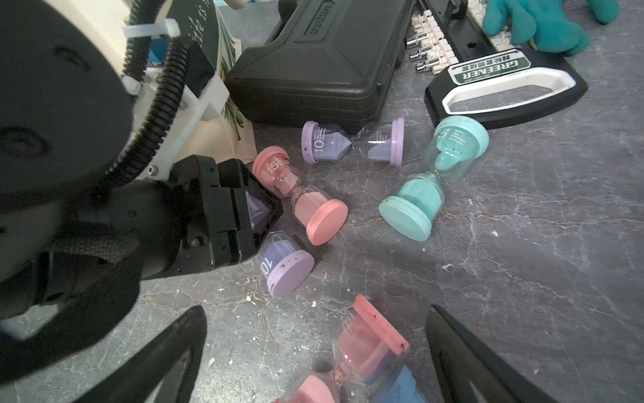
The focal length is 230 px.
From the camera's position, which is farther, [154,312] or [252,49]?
[252,49]

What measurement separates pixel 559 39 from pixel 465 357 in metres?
0.314

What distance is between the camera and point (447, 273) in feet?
0.594

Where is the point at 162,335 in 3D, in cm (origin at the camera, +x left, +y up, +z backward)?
(5.3, -4.5, -7.6)

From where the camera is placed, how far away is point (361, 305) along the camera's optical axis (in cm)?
15.3

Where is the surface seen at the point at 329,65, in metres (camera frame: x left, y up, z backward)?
(-0.014, 0.126, -0.235)

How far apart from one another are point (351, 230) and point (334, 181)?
0.056 meters

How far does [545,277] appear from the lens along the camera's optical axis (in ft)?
0.538

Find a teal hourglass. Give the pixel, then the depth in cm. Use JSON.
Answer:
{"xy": [432, 178], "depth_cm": 18.4}

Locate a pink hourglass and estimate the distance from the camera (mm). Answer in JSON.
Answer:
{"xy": [303, 199], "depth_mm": 215}

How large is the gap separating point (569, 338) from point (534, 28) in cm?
26.0

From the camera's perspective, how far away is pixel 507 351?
0.498 ft

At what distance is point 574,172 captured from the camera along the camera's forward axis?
18.9 cm

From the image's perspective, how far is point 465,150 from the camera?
7.55 inches

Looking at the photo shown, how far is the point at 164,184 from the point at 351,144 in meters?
0.169

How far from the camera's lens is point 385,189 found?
0.227 m

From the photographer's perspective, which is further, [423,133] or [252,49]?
[252,49]

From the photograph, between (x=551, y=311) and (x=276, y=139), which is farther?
(x=276, y=139)

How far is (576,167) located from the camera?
190mm
